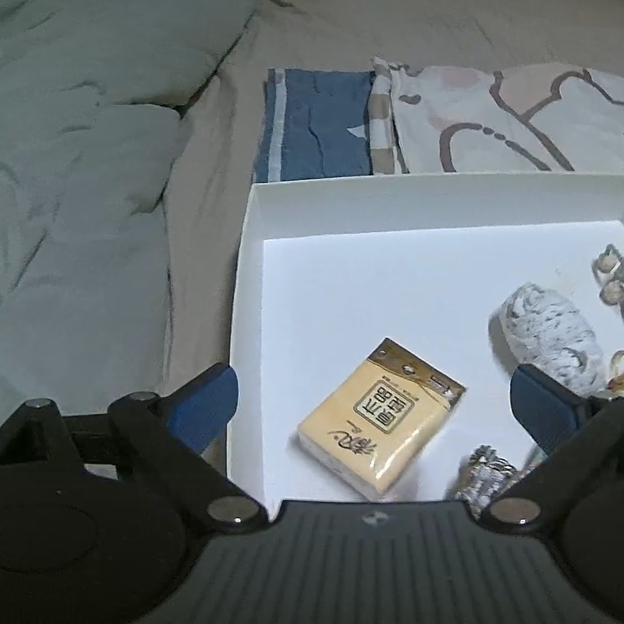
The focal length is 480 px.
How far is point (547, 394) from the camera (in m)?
0.122
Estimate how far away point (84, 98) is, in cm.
30.6
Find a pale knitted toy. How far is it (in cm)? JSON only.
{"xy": [547, 333], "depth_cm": 25.0}
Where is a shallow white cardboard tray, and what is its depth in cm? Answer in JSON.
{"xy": [344, 264], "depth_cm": 33.3}
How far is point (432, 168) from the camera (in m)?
0.409
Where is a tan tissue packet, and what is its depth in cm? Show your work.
Pixel: (380, 417)
Edge pixels: (342, 383), (421, 448)
Span in pixels = √((421 − 342)² + (448 − 383)²) = 102 px
Real span ≈ 5.1 cm
Distance = focal length × real span ÷ span in pixels = 480 × 5.1 ÷ 102 = 24.0 cm
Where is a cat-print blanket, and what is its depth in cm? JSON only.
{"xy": [547, 116], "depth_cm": 48.2}
